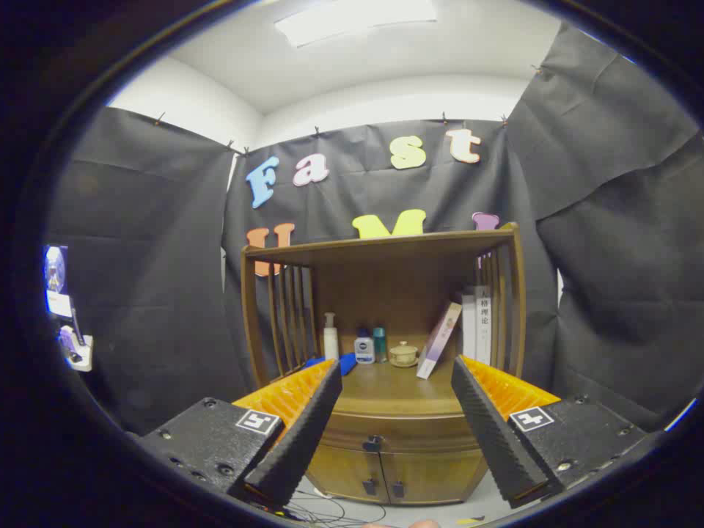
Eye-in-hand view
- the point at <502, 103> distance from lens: 46.5 in
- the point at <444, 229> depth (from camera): 41.7 in
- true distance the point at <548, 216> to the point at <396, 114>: 56.9 in
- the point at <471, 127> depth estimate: 43.5 in
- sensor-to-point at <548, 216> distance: 30.0 in
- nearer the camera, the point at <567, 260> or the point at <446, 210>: the point at <567, 260>
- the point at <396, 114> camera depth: 58.5 in
